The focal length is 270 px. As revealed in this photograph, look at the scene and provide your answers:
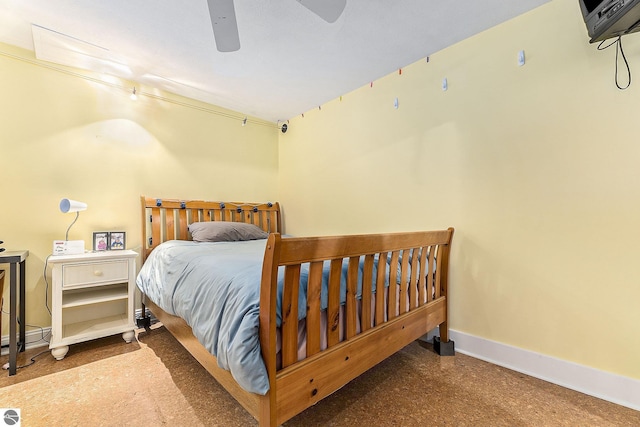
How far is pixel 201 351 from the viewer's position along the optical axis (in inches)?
57.4

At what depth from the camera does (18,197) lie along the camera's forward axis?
2109mm

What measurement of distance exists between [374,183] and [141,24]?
2.15 meters

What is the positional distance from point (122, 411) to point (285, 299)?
118cm

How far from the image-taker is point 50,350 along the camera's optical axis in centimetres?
208

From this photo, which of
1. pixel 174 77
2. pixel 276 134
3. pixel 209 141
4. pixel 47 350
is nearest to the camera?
pixel 47 350

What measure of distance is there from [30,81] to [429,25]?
122 inches

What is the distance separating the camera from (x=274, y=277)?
985 millimetres

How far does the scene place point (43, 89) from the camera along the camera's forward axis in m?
2.21

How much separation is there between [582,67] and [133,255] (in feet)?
11.2

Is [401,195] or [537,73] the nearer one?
[537,73]

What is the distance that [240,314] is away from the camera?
1082mm

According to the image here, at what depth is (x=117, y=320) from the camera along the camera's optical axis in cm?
230

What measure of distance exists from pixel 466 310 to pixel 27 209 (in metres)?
3.50

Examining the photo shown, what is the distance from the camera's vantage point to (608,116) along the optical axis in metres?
1.53

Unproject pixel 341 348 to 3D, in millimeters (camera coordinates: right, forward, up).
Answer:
(99, 1247, -621)

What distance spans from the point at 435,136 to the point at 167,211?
2.64m

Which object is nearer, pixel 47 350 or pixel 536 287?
pixel 536 287

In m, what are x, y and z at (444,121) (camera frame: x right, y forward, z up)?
(0.99, 2.16, 0.73)

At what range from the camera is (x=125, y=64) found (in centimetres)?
233

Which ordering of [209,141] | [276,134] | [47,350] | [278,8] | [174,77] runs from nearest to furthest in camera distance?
[278,8], [47,350], [174,77], [209,141], [276,134]

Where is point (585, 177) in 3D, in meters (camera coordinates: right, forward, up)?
(1.56, 1.59, 0.21)

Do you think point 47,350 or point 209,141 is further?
point 209,141
